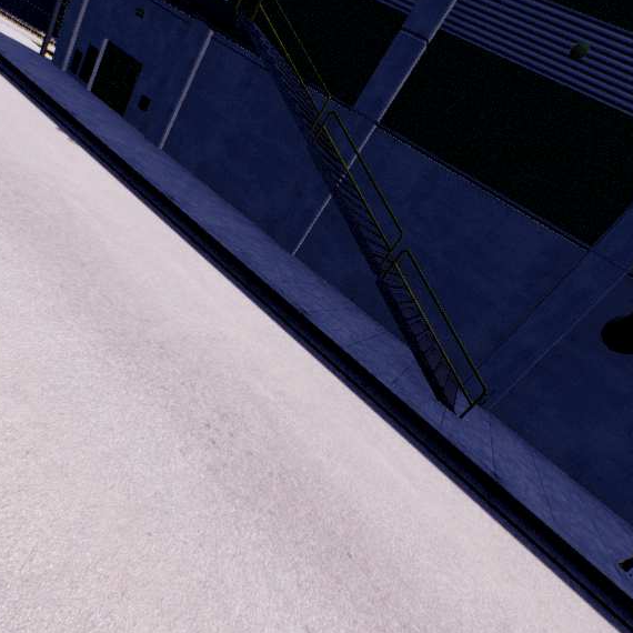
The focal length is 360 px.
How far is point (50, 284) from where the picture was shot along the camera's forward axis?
13.8 feet

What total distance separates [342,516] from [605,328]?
907cm

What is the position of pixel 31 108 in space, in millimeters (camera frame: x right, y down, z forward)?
(-8095, -5900, 9907)

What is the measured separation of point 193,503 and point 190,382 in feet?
5.17

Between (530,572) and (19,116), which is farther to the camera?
(19,116)

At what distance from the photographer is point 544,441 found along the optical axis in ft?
33.1

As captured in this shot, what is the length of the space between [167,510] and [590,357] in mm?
10813

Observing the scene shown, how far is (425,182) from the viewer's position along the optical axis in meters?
11.0

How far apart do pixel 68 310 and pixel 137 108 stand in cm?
1566

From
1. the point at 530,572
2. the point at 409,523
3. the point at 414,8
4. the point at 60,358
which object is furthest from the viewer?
the point at 414,8

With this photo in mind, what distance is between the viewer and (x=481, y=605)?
159 inches

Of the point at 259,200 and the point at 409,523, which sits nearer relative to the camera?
the point at 409,523

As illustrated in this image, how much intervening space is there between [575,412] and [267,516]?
389 inches

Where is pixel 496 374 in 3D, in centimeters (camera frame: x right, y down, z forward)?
(512, 167, 1030)

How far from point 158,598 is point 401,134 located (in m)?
12.2

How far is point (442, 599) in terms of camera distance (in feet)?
12.4

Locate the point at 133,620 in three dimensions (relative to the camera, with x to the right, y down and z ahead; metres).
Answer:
(-1.13, 1.87, 2.11)

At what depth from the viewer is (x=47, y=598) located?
6.44 ft

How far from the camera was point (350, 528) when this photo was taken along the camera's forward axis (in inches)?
151

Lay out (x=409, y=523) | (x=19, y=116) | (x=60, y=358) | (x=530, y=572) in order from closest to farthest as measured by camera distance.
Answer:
(x=60, y=358), (x=409, y=523), (x=530, y=572), (x=19, y=116)

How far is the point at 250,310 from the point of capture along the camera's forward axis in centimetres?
715

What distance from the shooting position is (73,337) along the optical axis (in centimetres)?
374

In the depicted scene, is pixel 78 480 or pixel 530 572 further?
pixel 530 572
